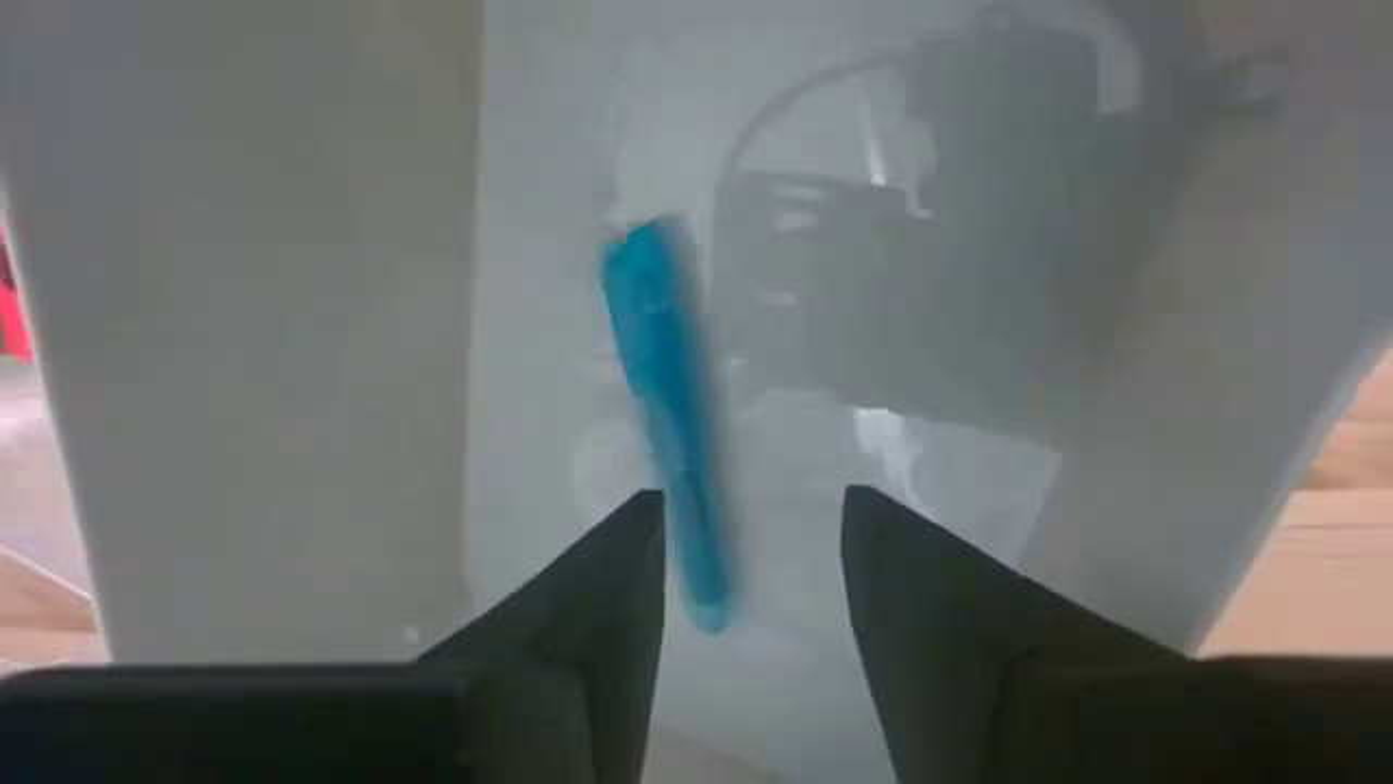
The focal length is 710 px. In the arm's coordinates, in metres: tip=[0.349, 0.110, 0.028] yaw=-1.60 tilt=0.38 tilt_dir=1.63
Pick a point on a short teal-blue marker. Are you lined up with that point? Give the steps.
Short teal-blue marker: at (669, 414)
Going straight down, the gripper lands at: (812, 419)
Gap right in the image ≈ -0.029 m
Gap up in the image ≈ -0.002 m
Image right, in the arm's axes = (cos(yaw), sin(yaw)) = (cos(-1.60), sin(-1.60)) = (-0.029, -1.000)
Image up, in the arm's axes = (-sin(yaw), cos(yaw)) = (1.000, -0.029)
Move = gap right * image right + gap up * image up = -0.029 * (-0.029, -1.000) + (-0.002) * (1.000, -0.029) = (-0.001, 0.029) m
New position = tip + move = (0.349, 0.110) + (-0.001, 0.029) = (0.348, 0.139) m
Distance to move = sqrt((-0.001)^2 + 0.029^2) = 0.029 m
Lined up (within 0.02 m)? 0.029 >= 0.02, so no
